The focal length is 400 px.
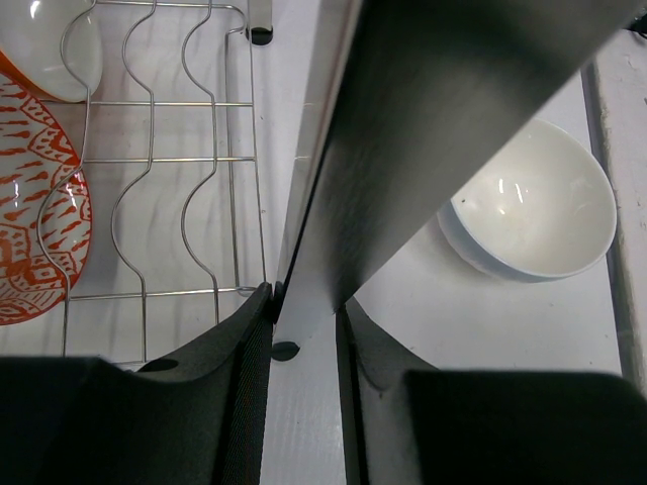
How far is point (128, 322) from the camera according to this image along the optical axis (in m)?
0.249

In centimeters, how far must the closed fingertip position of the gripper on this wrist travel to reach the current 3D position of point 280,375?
12.7

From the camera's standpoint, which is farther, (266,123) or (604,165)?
(604,165)

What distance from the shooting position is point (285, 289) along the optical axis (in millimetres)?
100

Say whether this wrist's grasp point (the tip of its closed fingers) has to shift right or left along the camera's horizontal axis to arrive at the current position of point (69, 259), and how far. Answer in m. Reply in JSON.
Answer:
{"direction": "left", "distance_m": 0.136}

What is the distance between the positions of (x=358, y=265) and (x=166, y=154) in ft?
0.806

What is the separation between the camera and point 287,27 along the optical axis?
346mm

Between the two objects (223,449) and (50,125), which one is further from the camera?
(50,125)

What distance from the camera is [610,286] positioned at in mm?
313

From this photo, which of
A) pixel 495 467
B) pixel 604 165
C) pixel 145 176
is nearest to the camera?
pixel 495 467

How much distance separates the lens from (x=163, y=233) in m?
0.270

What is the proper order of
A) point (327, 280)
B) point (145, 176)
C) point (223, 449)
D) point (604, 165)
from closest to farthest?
point (223, 449)
point (327, 280)
point (145, 176)
point (604, 165)

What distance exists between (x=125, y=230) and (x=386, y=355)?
0.237 meters

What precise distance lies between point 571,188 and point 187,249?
27.3 cm

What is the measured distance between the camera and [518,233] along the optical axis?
304 mm

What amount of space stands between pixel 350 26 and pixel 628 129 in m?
0.443

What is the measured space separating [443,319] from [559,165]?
14.0 centimetres

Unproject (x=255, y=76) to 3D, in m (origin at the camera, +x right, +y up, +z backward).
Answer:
(-0.055, 0.139, -0.324)

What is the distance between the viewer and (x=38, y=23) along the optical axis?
30.1cm

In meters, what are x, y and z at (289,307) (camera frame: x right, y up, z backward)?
(-0.010, -0.019, -0.118)

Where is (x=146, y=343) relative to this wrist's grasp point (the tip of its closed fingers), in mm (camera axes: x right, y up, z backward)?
(-105, -44, -98)

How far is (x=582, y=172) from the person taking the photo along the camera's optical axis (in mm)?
275

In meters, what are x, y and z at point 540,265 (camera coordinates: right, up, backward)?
(0.150, -0.014, -0.270)

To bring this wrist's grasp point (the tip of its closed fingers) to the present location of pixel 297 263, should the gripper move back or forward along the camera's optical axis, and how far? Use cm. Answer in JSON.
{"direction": "back", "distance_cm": 6.6}

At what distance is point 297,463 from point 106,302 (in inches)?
6.16

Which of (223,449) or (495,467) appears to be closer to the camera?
(495,467)

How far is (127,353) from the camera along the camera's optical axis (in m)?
0.244
